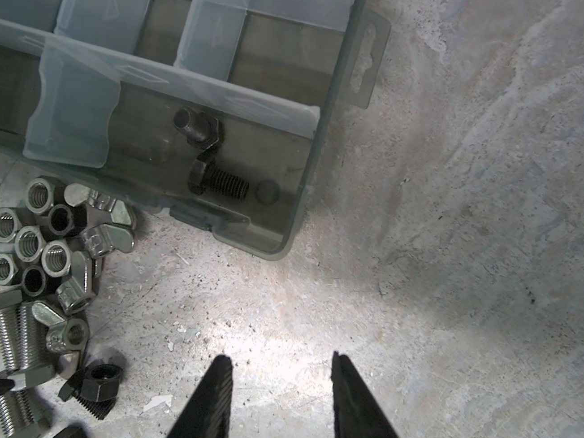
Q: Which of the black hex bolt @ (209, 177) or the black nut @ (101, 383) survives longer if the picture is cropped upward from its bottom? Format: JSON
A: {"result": "the black hex bolt"}
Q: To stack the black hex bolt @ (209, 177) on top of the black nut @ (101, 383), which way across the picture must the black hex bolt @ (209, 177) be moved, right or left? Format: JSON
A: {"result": "left"}
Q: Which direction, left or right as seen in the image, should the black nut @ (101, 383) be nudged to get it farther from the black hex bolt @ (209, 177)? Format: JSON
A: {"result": "left"}
